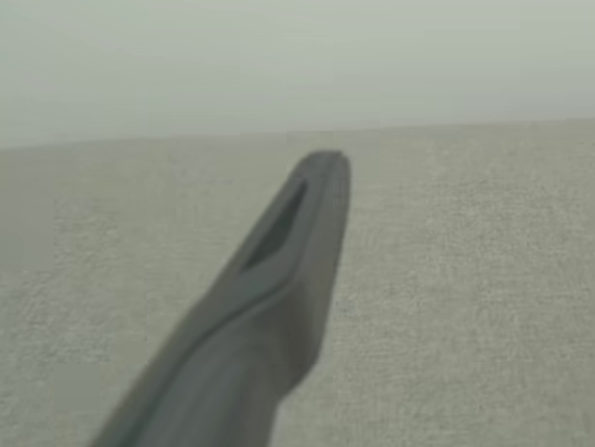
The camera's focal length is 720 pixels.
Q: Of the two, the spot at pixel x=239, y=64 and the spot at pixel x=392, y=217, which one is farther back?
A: spot at pixel x=239, y=64
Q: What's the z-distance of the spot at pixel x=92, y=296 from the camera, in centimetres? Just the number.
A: 37.0
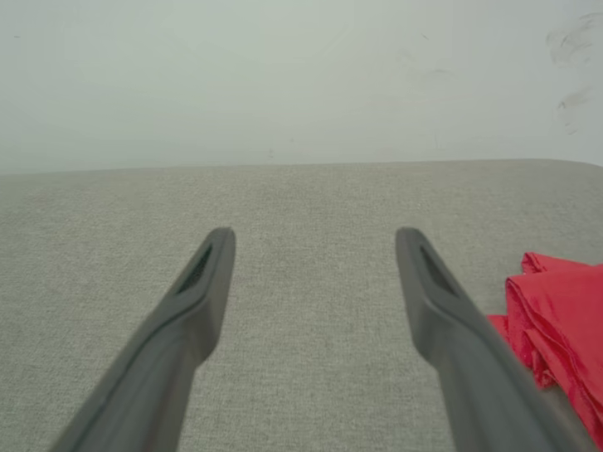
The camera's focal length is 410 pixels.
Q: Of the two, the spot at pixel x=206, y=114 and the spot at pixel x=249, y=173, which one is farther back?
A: spot at pixel x=206, y=114
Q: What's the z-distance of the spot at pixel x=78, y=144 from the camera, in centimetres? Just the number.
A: 72.6
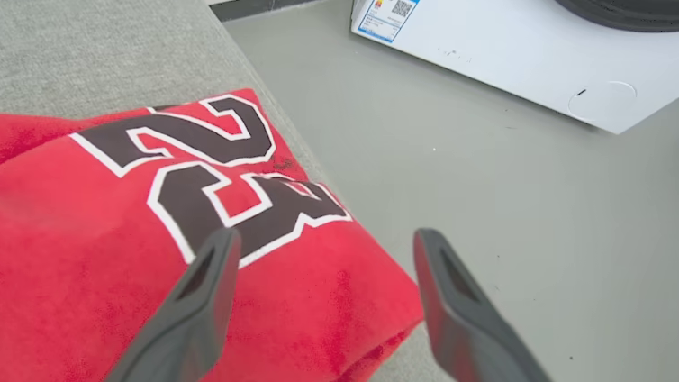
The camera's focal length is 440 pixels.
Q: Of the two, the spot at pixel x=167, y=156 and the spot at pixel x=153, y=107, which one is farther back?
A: spot at pixel x=153, y=107
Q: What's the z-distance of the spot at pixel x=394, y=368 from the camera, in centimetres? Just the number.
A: 18.5
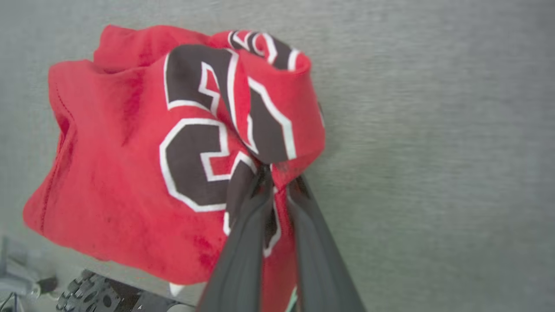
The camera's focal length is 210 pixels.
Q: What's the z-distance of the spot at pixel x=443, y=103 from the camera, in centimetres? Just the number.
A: 11.5
